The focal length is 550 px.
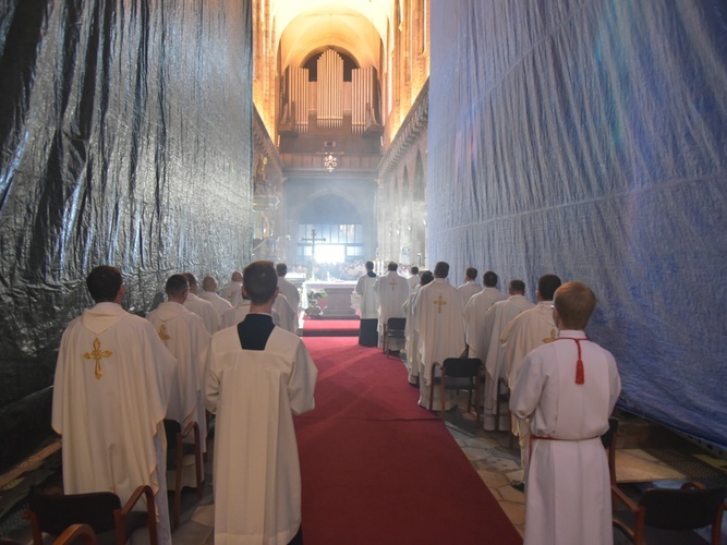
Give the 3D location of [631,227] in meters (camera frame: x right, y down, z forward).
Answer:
(2.00, -0.34, 4.14)

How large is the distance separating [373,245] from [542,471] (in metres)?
24.3

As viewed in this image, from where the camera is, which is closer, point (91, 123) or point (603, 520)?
point (603, 520)

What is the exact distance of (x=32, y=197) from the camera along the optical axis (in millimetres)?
3281

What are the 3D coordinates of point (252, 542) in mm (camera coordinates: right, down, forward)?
(-549, 1332, 2702)

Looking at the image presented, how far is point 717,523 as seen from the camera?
7.98 ft

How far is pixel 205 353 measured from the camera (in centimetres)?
275

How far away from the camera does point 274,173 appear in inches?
871

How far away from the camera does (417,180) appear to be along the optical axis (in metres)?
17.9

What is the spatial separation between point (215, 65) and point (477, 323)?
610 centimetres

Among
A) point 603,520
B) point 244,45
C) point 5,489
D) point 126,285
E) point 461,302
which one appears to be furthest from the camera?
point 244,45

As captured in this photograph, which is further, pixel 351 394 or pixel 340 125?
pixel 340 125

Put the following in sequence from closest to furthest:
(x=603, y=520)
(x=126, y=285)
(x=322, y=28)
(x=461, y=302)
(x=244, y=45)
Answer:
(x=603, y=520), (x=126, y=285), (x=461, y=302), (x=244, y=45), (x=322, y=28)

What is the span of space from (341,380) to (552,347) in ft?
18.3

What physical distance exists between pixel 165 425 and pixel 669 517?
2906mm

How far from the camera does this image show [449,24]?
10413 millimetres

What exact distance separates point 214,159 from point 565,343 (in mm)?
7555

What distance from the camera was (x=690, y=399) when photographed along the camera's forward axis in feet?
11.4

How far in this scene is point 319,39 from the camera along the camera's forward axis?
93.2ft

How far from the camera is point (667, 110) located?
3.67 meters

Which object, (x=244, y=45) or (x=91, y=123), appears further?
(x=244, y=45)

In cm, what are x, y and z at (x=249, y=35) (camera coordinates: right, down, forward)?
(-257, -532, 1228)

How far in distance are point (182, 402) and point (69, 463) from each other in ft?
4.16
